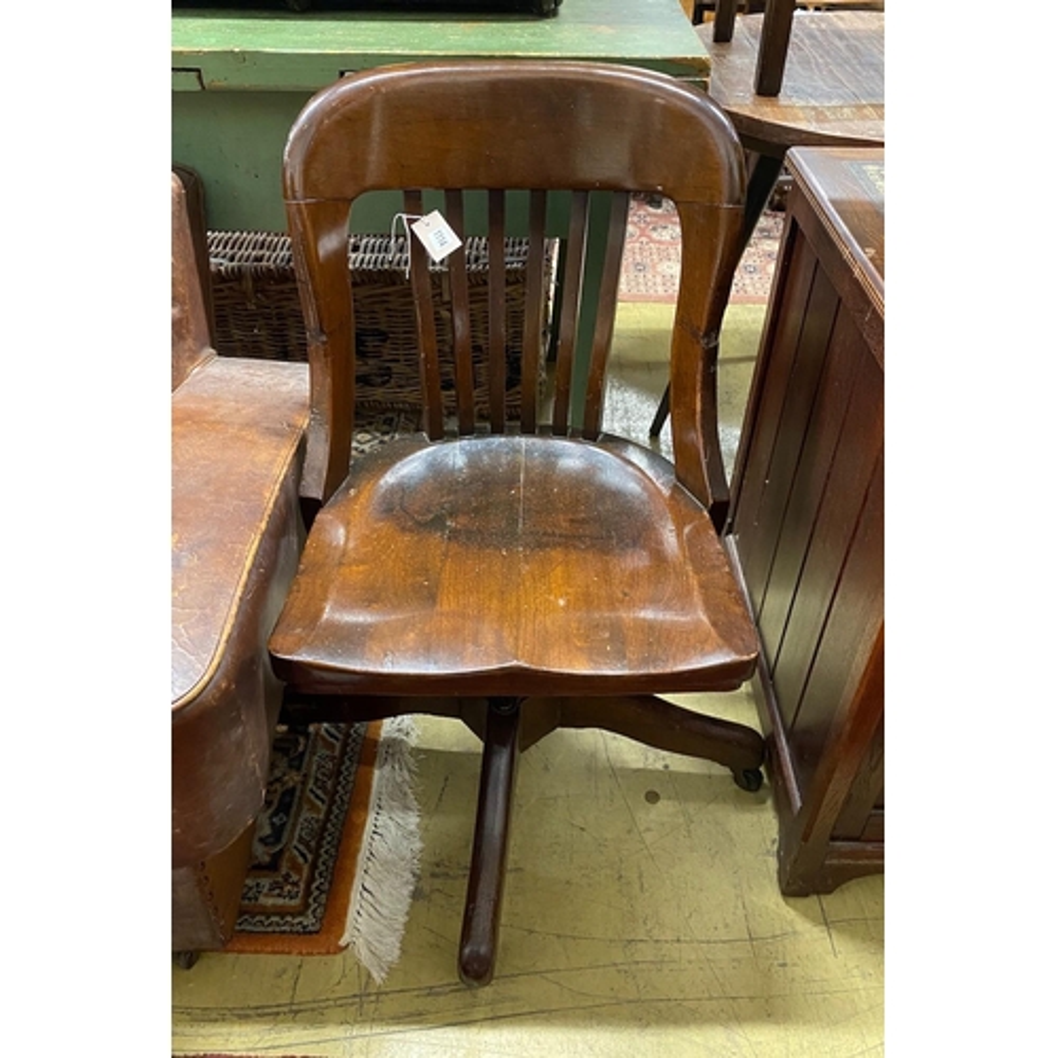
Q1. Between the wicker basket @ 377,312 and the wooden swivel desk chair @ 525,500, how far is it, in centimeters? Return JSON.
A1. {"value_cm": 78.0}

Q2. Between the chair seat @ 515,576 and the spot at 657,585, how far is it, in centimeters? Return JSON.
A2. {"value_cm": 13.6}

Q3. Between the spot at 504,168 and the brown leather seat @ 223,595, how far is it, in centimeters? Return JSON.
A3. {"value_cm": 50.1}

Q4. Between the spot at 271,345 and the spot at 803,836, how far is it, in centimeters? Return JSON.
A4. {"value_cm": 114.9}

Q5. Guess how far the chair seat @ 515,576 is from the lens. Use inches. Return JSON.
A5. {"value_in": 53.8}

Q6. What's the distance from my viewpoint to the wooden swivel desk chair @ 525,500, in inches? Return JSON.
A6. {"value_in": 57.7}

